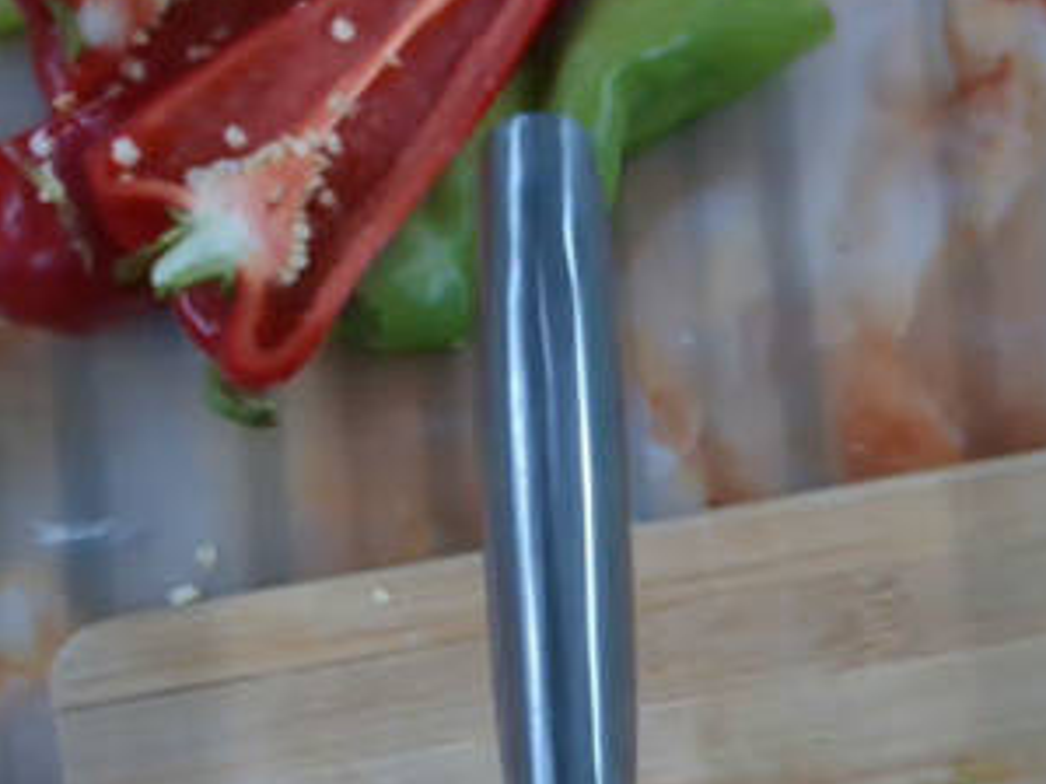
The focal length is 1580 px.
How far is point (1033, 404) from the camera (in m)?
0.351
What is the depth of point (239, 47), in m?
0.310
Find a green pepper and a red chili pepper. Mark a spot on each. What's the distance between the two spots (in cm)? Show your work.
Green pepper: pixel (704, 19), depth ~ 32.9 cm
Red chili pepper: pixel (292, 145), depth ~ 30.9 cm
Gap in the image plane ~ 8.8 cm
Depth gap = 32.9 - 30.9 = 2.0 cm
Distance = sqrt(gap in the image plane**2 + depth gap**2) = sqrt(8.8**2 + 2.0**2) = 9.0 cm
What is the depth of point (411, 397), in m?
0.352
